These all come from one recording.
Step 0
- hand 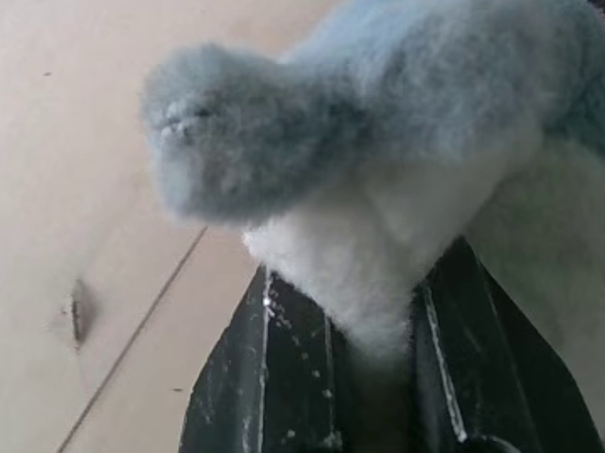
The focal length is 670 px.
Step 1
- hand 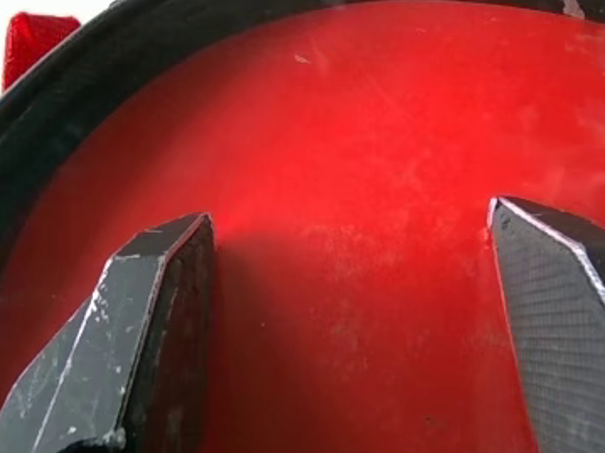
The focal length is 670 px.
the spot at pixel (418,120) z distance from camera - 4.9 in
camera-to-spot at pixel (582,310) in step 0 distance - 3.5 in
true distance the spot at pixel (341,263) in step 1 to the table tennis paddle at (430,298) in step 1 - 0.6 in
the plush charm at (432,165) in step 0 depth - 2.5 in
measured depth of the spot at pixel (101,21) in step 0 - 7.2 in
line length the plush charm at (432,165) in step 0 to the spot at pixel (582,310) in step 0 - 1.5 in
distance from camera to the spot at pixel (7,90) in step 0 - 6.9 in
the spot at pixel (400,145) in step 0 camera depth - 2.4 in
